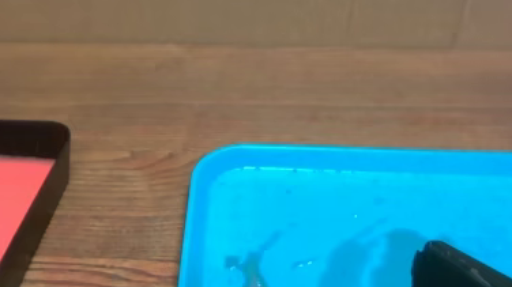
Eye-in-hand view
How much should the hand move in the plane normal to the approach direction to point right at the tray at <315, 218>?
Go 8.5 centimetres right and 14.7 centimetres down.

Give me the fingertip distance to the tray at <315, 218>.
I'd put it at 25.1 centimetres.

